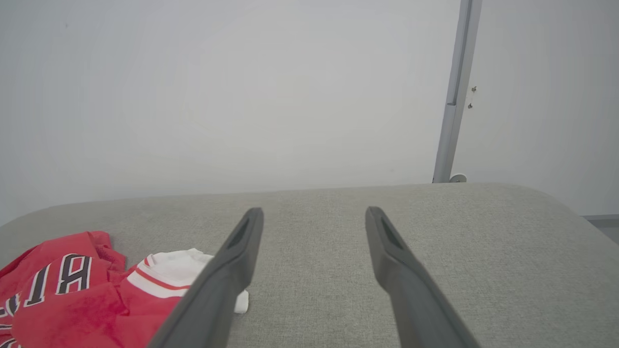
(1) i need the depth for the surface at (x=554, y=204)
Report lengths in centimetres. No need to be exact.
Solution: 38 centimetres.
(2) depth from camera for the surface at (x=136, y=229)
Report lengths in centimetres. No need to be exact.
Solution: That's 41 centimetres.
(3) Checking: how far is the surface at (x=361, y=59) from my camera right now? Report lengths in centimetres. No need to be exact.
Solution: I'd estimate 51 centimetres.
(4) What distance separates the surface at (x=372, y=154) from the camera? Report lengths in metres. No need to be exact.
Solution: Its depth is about 0.60 metres.
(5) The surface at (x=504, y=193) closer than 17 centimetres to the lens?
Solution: No.
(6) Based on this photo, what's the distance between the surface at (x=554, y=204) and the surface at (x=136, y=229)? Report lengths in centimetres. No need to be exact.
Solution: Roughly 66 centimetres in a straight line.
